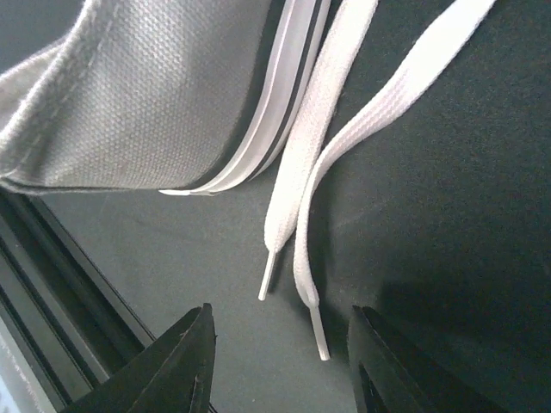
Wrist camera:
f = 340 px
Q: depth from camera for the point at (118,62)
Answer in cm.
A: around 6.5 cm
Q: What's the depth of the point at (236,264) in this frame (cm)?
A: around 12.8 cm
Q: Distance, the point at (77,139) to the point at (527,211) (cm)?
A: around 10.5 cm
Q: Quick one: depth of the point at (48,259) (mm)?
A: around 197 mm
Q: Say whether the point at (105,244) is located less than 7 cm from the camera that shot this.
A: no
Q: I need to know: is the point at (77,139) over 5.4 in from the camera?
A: no
